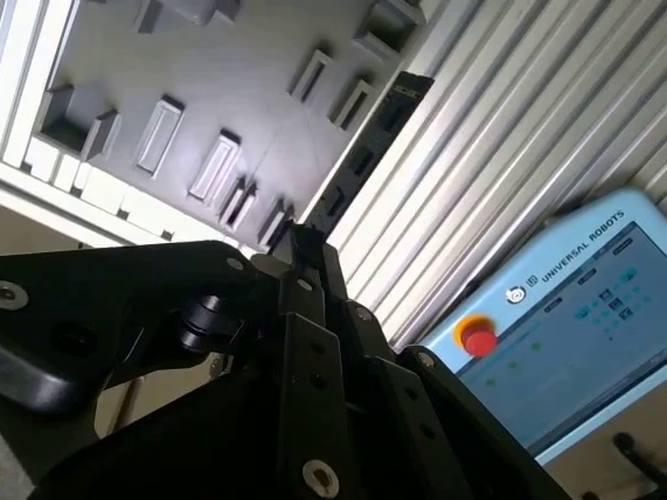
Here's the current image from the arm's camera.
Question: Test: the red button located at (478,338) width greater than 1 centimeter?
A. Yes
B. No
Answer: A

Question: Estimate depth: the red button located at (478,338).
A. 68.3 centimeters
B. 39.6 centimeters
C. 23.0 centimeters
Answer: B

